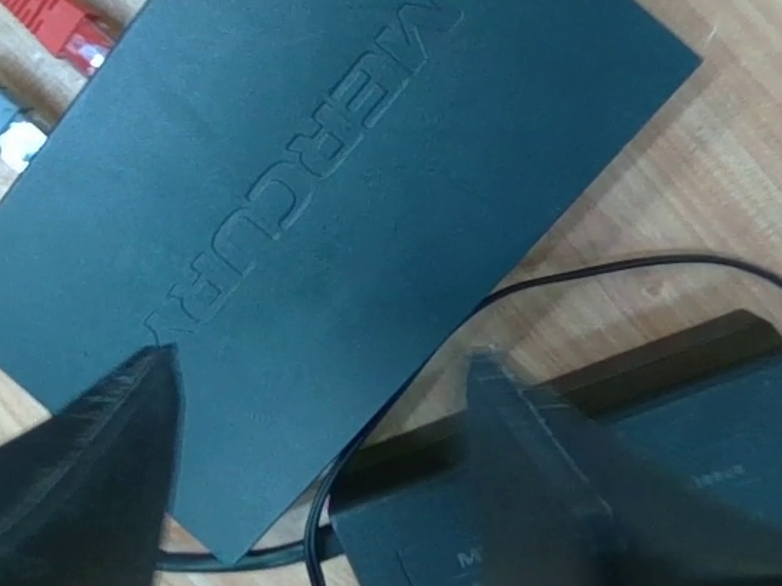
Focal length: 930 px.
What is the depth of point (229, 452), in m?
0.22
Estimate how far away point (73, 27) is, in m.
0.22
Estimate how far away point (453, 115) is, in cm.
19.8
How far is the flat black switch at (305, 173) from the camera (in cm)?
20.8
